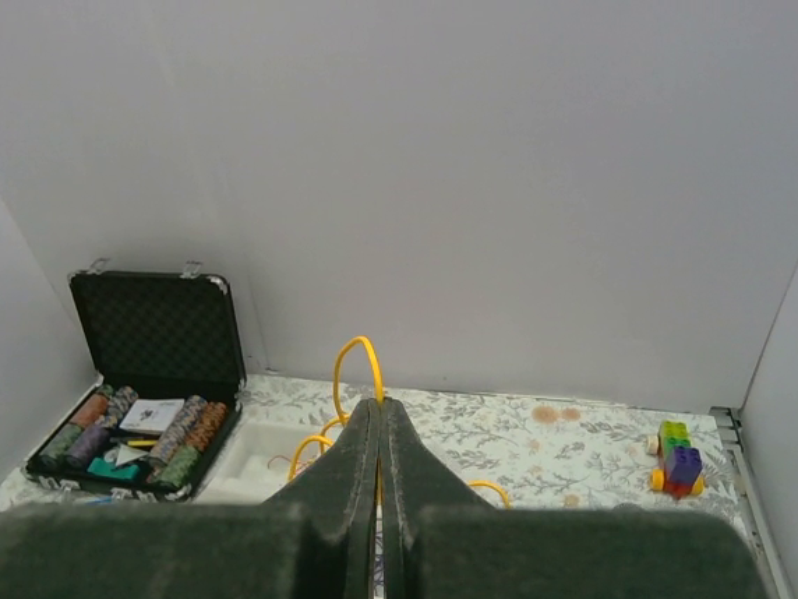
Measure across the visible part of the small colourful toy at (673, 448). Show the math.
Real size: about 10.3 cm
Edge pixels: (671, 422), (679, 497)
Size in pixels = sqrt((679 - 671)^2 + (497 - 422)^2) = 75 px
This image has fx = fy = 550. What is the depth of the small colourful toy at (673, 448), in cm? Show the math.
Distance = focal length * real size / size in pixels = 550 * 10.3 / 75 = 75.5 cm
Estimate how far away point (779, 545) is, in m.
0.69
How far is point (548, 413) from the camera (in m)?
0.87
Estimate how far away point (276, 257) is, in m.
0.88
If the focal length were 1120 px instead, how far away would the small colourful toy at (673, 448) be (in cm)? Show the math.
Distance = focal length * real size / size in pixels = 1120 * 10.3 / 75 = 153.8 cm
